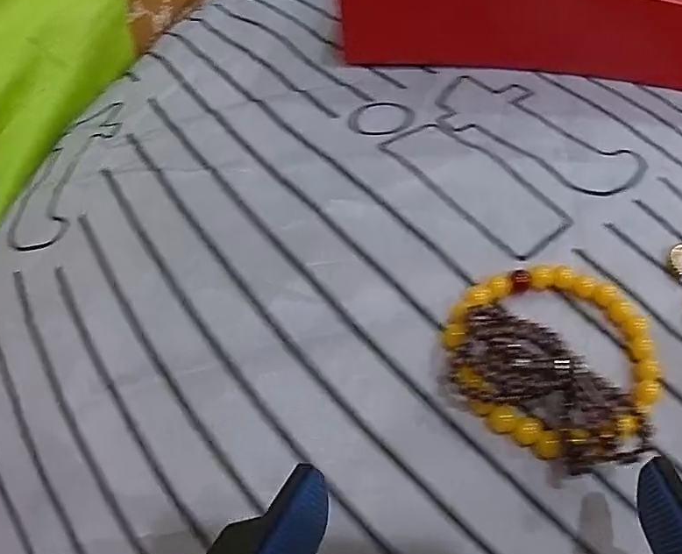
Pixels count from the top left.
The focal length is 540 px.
Work out which of point column 383, row 72 and point column 120, row 271 is closer to the camera.
Options: point column 120, row 271 | point column 383, row 72

point column 120, row 271

What distance separates point column 153, row 256 from the camera?
Options: 19.3 in | 12.1 in | 7.6 in | 4.8 in

7.6 in

How far is point column 65, row 451 from me, looking through this camera?
Options: 1.9 in | 6.0 in | 4.1 in | 2.8 in

6.0 in

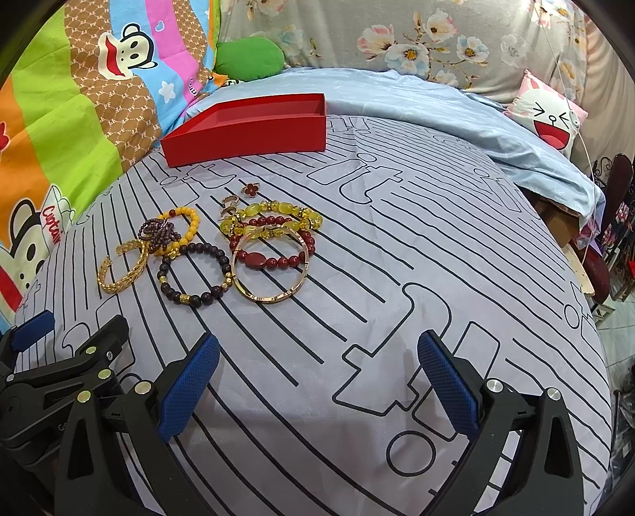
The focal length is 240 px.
Work out which of point column 146, row 146 and point column 167, row 184 is closer to the camera.
Options: point column 167, row 184 | point column 146, row 146

point column 167, row 184

What distance separates point column 139, row 265 from the camera?
Options: 13.7 in | 3.2 in | 6.6 in | 1.5 in

6.6 in

How far is point column 335, row 303 from me, looking through this camera?
Options: 5.9 in | 10.3 in

5.9 in

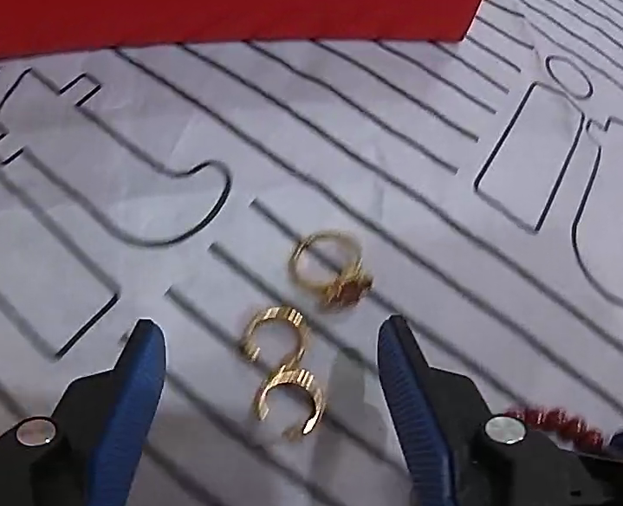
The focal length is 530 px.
Work out which of point column 298, row 47 and point column 174, row 419 is closer to the camera.
Options: point column 174, row 419 | point column 298, row 47

point column 174, row 419

What distance separates point column 569, row 308 from the camera?
Options: 1.4 in | 3.9 in | 2.3 in | 6.4 in

6.4 in

How far is point column 2, row 249 from me, looking through this camera?
Options: 5.6 in | 3.4 in

5.6 in

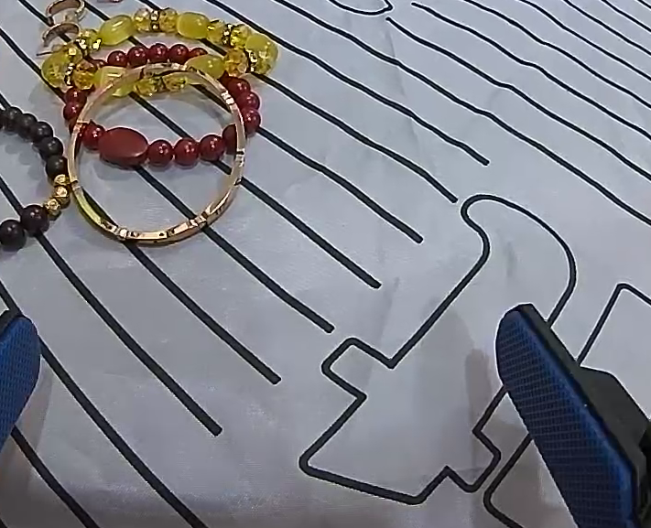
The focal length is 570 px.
Work out which of point column 132, row 210 and point column 403, row 429 is closer to the camera.
Options: point column 132, row 210 | point column 403, row 429

point column 403, row 429

What distance separates point column 299, row 407 from the camera?
Options: 5.0 in | 10.0 in

5.0 in

How far is point column 383, row 522 from me, looking through this camera?
Options: 9.3 in | 1.1 in | 2.2 in | 4.5 in

4.5 in

